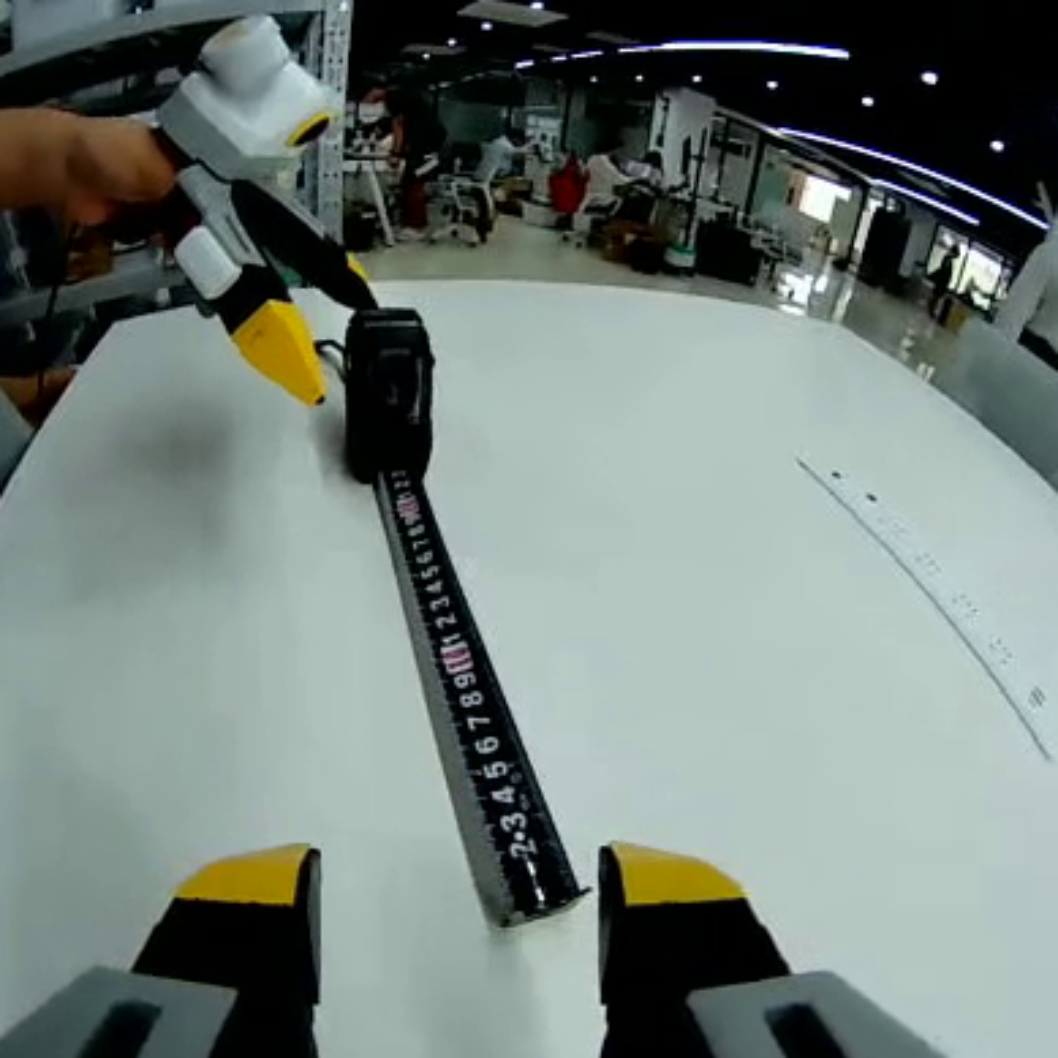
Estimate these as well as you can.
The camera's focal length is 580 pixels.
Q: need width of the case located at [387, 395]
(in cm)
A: About 4.6 cm
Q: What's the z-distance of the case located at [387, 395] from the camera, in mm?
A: About 287 mm
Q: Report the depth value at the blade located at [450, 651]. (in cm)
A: About 22.3 cm
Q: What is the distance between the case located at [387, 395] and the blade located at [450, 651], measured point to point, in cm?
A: About 14.4 cm
